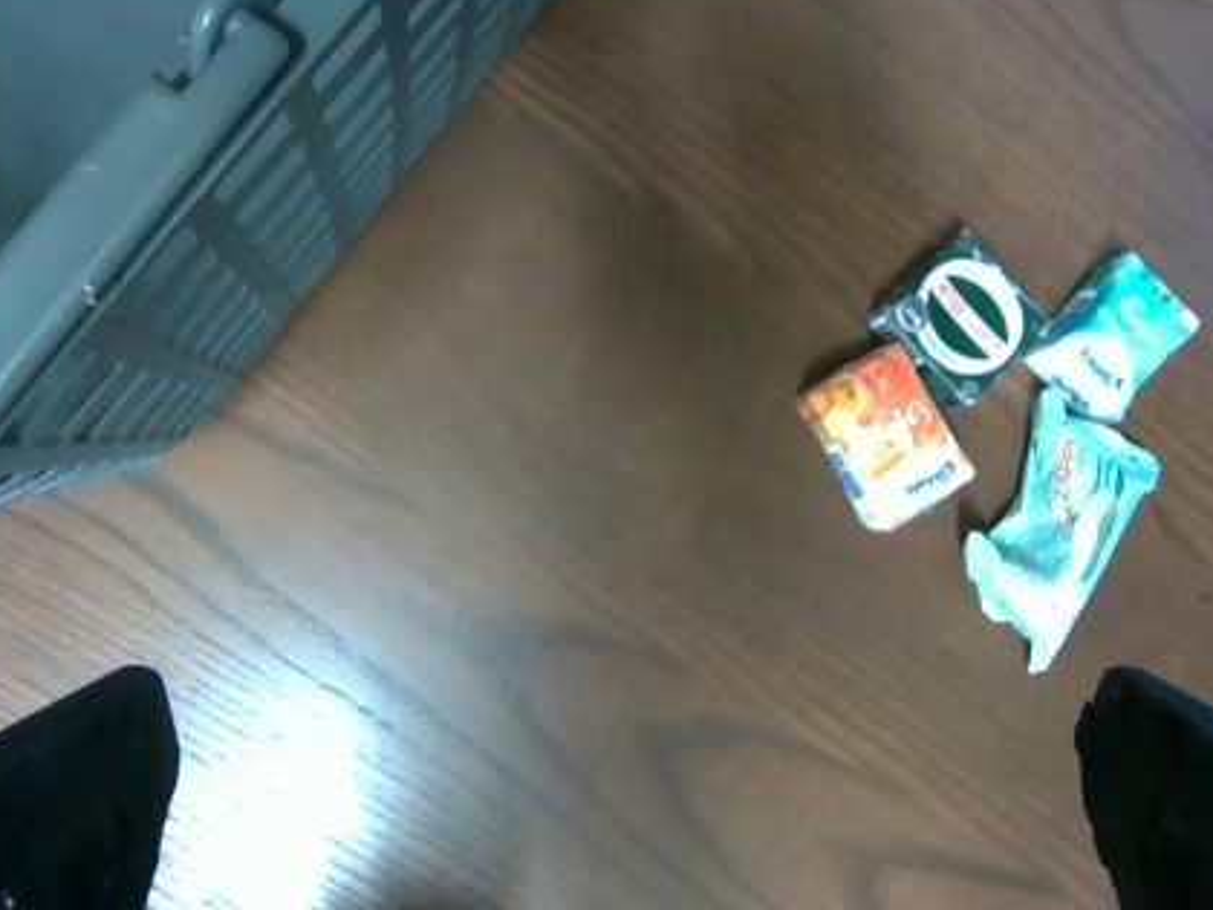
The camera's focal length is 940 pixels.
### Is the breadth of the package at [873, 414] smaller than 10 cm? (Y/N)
Y

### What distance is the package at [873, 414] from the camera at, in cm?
The package at [873, 414] sits about 43 cm away.

